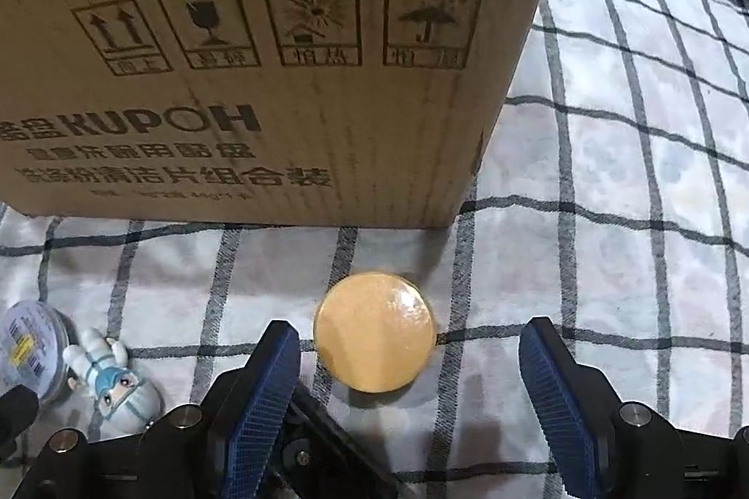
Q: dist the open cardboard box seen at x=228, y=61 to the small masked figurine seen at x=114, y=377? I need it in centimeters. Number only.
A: 13.7
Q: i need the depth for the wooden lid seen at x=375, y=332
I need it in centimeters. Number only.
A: 13.9
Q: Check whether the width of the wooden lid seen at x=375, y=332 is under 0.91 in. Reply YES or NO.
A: NO
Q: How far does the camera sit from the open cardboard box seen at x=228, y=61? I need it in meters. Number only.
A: 0.085
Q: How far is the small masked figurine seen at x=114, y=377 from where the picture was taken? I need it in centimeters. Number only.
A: 14.1
